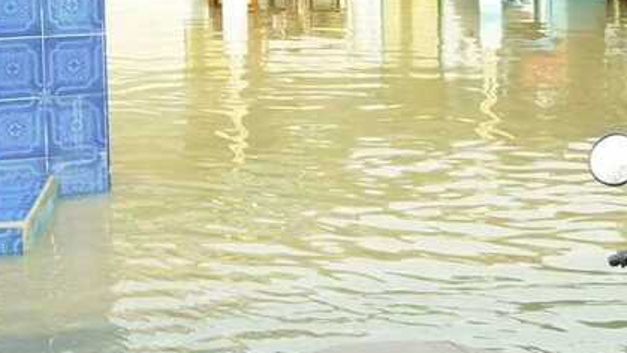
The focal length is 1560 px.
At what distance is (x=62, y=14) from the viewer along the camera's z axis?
7.89 metres

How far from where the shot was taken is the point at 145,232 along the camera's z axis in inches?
298

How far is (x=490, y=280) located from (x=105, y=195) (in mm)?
2599

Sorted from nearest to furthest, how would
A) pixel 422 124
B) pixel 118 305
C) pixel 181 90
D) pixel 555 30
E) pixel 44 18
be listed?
1. pixel 118 305
2. pixel 44 18
3. pixel 422 124
4. pixel 181 90
5. pixel 555 30

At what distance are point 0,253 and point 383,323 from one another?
2.05 meters

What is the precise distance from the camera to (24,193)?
7827 mm

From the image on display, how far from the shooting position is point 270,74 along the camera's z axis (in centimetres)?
1333

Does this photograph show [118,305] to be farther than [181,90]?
No

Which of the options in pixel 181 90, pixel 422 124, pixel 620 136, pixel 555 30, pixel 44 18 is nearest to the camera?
pixel 620 136

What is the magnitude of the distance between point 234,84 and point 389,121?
2.38m

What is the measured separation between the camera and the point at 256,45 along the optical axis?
15.7 meters

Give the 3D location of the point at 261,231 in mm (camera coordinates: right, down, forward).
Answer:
(-255, 265, 7597)

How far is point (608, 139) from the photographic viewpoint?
10.3 ft

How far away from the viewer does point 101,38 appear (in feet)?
26.3

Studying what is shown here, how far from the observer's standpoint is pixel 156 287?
21.7ft

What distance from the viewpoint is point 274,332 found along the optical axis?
591cm

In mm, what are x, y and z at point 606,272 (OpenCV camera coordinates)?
(1258, 413, 6699)

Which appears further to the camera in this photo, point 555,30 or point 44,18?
point 555,30

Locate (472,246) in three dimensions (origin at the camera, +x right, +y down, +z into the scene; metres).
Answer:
(0.73, 0.32, 7.20)

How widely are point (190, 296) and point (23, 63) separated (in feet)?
6.54

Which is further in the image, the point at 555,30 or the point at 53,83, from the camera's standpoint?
the point at 555,30

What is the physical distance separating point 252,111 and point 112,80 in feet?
7.57

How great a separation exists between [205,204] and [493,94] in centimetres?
420
